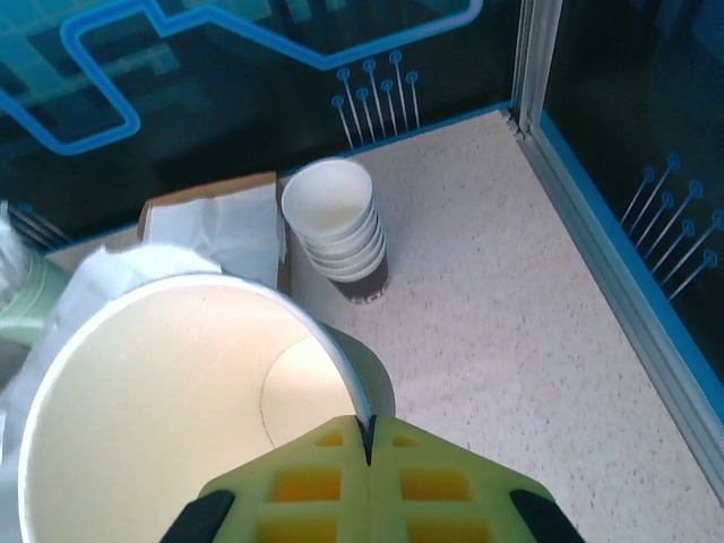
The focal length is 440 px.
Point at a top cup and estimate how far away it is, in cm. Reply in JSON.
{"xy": [328, 195], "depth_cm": 42.5}
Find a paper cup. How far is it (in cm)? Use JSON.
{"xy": [199, 372], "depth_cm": 15.0}
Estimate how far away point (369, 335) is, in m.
0.547
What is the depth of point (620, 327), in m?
0.491
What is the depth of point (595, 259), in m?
0.539
